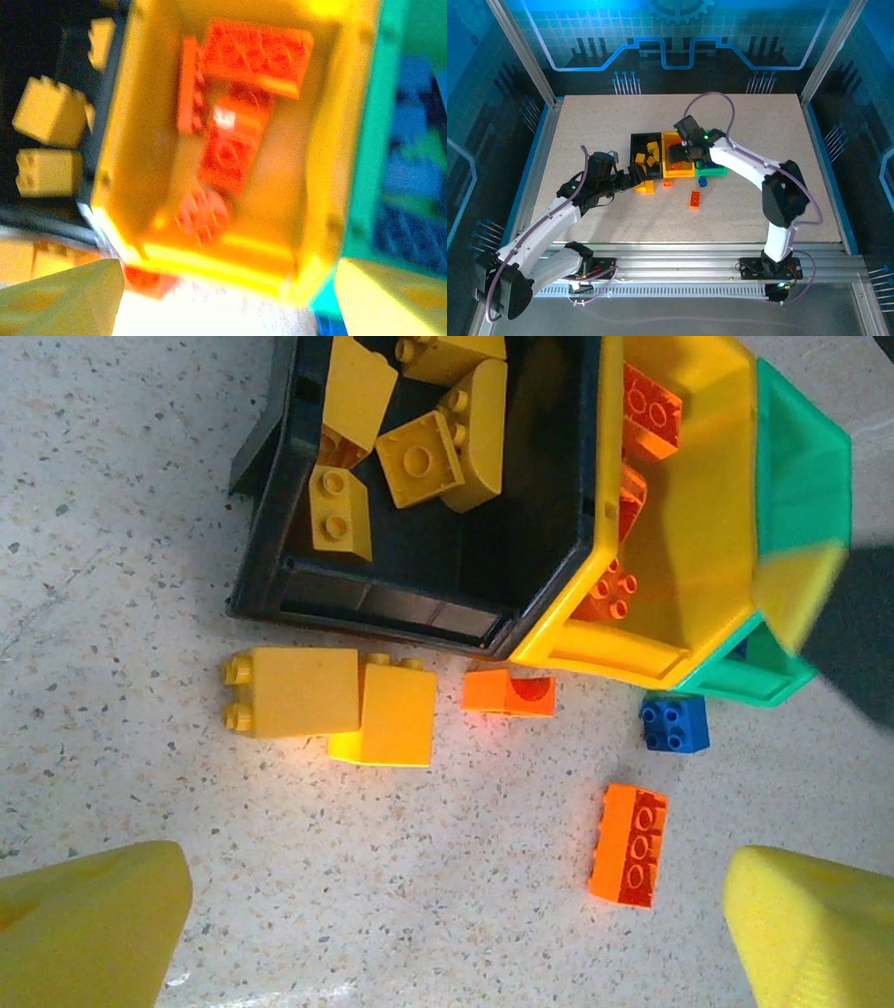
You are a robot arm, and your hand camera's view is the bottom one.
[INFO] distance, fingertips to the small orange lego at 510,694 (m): 0.16
